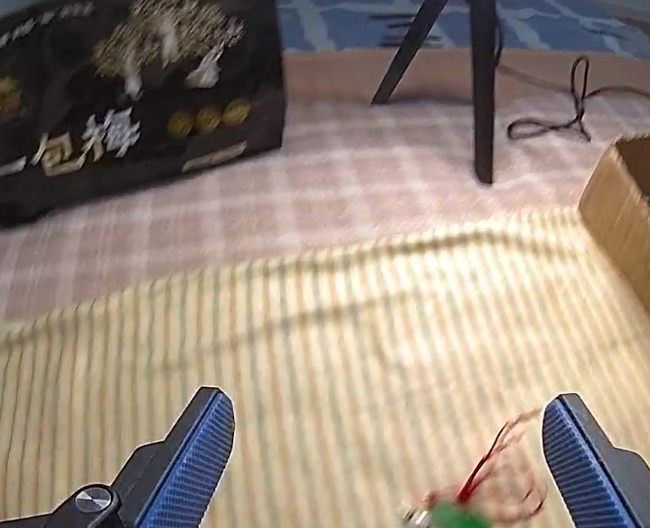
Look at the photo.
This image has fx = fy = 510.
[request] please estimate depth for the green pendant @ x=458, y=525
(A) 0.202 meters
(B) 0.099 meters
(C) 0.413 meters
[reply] (A) 0.202 meters
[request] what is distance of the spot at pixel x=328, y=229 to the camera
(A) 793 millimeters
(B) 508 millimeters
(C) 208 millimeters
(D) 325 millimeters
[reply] (D) 325 millimeters
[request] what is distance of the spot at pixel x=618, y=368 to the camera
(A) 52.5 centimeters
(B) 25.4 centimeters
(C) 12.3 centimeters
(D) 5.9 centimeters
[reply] (B) 25.4 centimeters
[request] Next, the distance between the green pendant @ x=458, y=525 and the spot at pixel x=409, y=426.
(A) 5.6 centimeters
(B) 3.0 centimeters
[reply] (A) 5.6 centimeters
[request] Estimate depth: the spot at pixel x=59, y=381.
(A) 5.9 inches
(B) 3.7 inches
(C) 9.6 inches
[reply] (C) 9.6 inches
